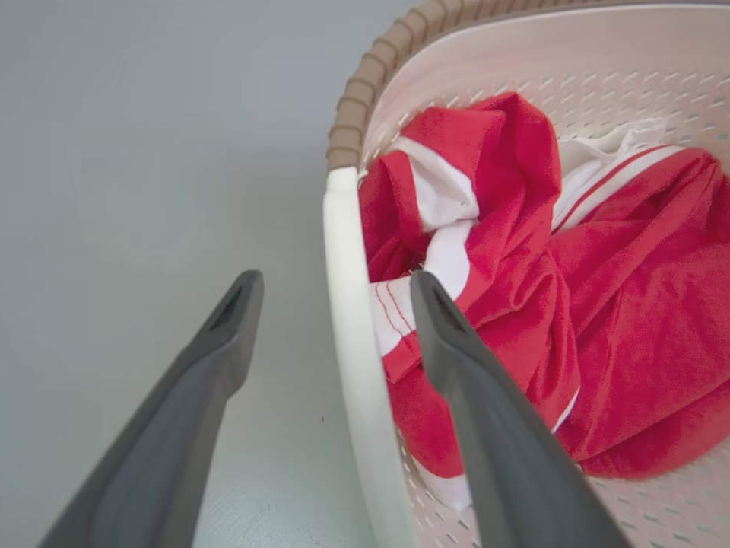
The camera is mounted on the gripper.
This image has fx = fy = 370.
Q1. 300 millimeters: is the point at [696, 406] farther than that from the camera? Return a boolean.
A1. False

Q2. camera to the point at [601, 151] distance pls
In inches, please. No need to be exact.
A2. Somewhere near 9 inches.

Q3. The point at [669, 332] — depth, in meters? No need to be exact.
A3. Looks like 0.19 meters.

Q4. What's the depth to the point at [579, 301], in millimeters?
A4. Depth: 196 millimeters.

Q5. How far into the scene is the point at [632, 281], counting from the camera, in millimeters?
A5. Roughly 197 millimeters.

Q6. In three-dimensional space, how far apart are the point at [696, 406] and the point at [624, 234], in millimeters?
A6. Around 87 millimeters.

